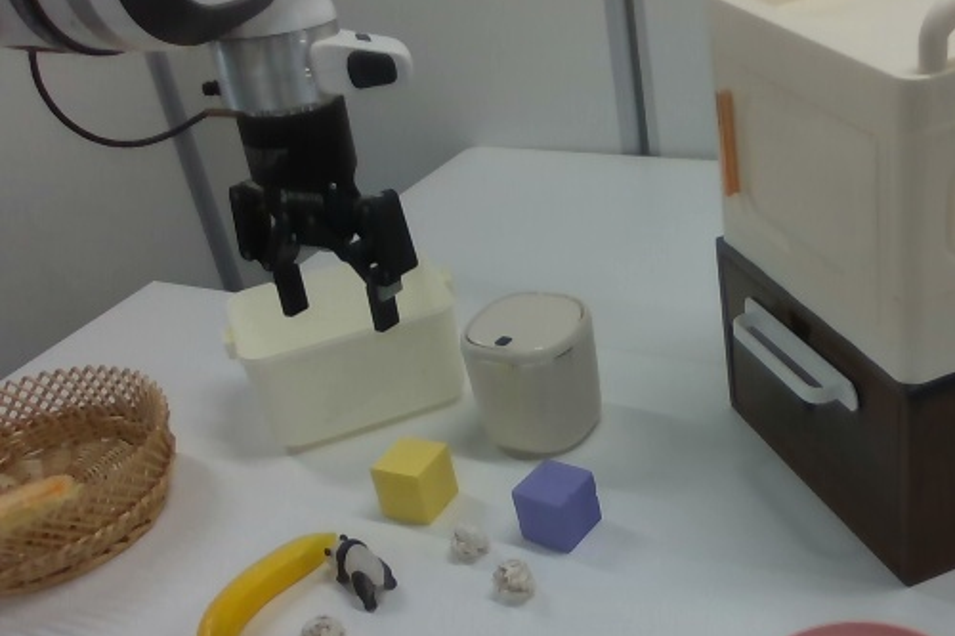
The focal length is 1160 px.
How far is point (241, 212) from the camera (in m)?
0.866
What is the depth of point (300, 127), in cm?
77.9
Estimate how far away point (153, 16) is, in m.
0.659
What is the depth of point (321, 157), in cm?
79.4
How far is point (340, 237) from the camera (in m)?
0.824
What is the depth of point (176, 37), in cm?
67.8
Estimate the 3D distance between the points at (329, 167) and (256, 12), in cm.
11.2
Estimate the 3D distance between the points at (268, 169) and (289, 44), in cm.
8.8
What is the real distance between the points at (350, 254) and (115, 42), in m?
0.203
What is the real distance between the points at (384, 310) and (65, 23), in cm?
27.3
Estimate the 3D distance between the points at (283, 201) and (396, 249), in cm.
9.1
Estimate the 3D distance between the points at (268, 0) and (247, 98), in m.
0.068
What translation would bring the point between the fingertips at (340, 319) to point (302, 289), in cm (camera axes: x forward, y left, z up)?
2.0, 3.4, 2.5
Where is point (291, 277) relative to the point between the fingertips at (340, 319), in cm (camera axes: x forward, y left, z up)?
0.7, 4.0, 3.3
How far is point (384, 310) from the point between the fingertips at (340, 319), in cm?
5.7
